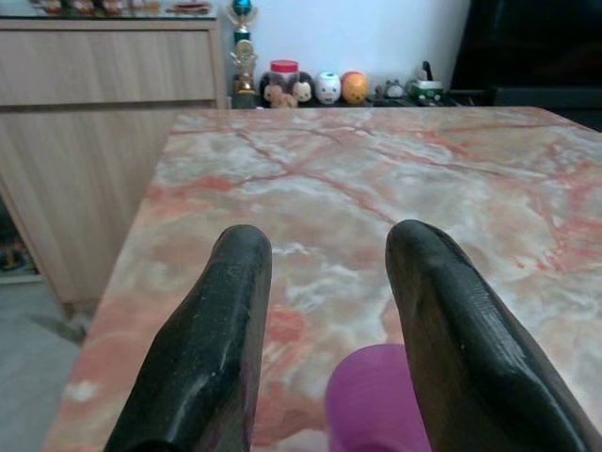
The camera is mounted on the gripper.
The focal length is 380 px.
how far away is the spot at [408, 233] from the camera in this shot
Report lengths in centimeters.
around 9.8 cm

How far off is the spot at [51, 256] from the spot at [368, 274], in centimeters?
around 109.6 cm

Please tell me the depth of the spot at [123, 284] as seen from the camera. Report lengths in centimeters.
around 36.8 cm

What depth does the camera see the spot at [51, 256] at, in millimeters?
around 1123 mm

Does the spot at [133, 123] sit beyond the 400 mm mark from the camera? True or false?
true

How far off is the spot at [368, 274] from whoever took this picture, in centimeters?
around 38.5 cm

